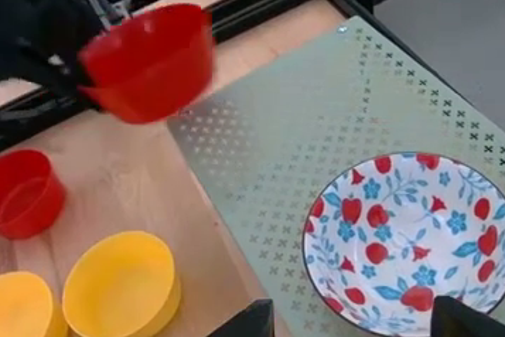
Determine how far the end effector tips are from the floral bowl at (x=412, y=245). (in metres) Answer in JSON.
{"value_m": 0.206}
